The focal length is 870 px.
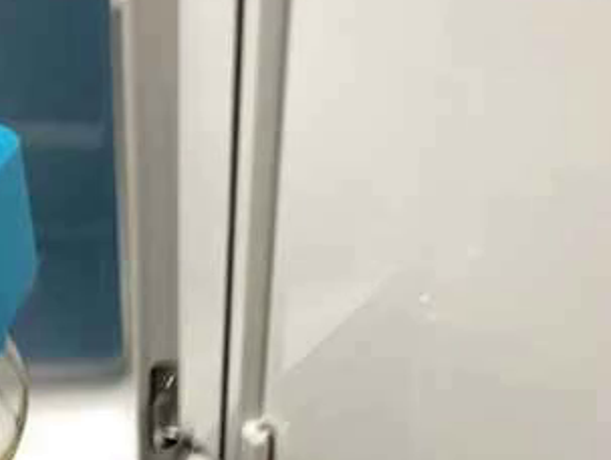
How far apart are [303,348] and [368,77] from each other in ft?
0.228

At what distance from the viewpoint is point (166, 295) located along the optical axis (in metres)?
0.262

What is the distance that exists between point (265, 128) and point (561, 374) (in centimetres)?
8.9

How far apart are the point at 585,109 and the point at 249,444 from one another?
0.434 ft

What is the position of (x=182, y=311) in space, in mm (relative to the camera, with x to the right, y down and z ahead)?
(-36, 24, 257)

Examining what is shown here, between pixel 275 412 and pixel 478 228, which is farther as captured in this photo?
pixel 275 412

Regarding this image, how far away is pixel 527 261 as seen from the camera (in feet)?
0.508

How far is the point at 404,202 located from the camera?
0.177m

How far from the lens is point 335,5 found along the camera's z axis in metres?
0.184

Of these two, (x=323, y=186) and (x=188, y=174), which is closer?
(x=323, y=186)

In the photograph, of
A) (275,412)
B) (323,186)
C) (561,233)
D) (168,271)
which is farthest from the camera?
(168,271)

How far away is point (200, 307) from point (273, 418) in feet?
0.124

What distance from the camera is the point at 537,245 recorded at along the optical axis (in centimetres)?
15.2

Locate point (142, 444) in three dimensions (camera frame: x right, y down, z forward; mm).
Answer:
(-54, 72, 285)

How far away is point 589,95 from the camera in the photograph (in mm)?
140

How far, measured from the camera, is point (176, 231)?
0.252 metres

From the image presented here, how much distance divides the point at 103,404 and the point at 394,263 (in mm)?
191

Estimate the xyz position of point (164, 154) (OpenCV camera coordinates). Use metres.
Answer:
(-0.039, -0.021, 0.244)

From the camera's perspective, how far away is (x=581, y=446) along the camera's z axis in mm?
151

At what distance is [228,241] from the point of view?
0.737 ft

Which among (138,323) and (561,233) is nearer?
(561,233)

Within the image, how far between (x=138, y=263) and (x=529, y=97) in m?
0.144

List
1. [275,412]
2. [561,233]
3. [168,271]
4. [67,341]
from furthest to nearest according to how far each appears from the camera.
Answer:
[67,341] → [168,271] → [275,412] → [561,233]
